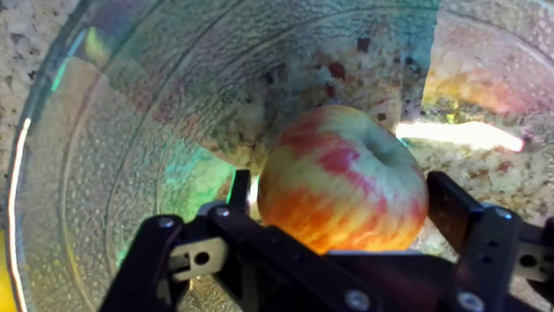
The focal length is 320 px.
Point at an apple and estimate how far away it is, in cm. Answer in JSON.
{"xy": [338, 190], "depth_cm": 12.5}
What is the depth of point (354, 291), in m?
0.071
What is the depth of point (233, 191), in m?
0.134
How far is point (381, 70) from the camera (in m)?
0.190
